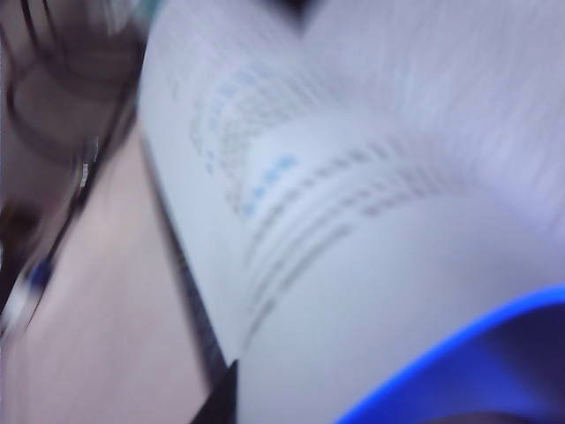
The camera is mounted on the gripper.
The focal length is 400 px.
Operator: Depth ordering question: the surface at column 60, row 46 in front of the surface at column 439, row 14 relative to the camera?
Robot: no
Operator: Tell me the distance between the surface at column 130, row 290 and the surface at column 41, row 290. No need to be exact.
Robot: 21 cm
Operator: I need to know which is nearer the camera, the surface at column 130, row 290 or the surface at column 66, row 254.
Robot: the surface at column 130, row 290
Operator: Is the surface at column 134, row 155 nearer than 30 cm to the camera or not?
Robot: no
